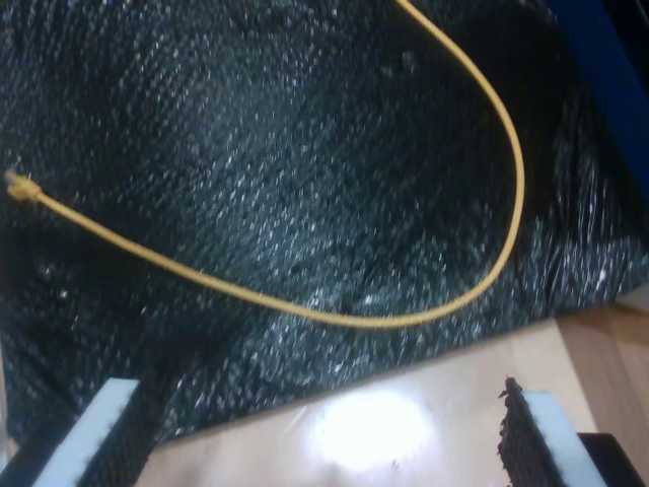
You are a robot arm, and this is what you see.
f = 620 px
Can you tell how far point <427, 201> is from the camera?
~19.9 in
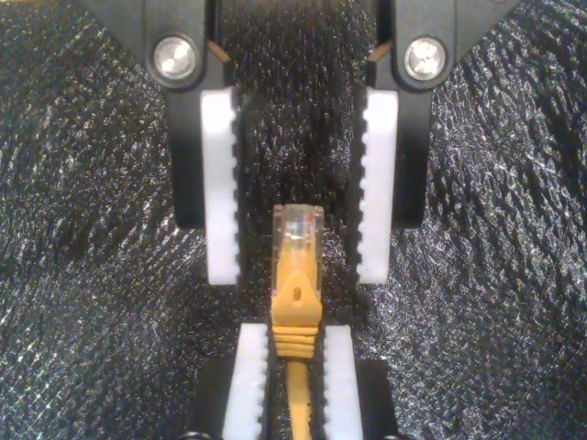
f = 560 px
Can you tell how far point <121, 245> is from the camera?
~14.9 in
